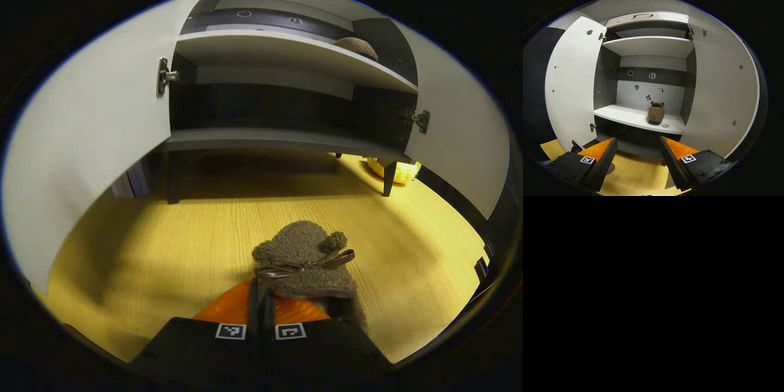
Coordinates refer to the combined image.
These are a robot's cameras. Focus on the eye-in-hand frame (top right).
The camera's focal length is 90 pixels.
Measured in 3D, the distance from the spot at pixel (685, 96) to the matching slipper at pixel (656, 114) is 25.3 centimetres.
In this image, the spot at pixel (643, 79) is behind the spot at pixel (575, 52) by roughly 40.8 centimetres.
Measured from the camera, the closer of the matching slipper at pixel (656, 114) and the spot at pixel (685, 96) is the matching slipper at pixel (656, 114).
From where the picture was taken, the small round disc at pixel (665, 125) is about 37.9 centimetres away.
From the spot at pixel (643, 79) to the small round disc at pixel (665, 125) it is 38.9 centimetres.
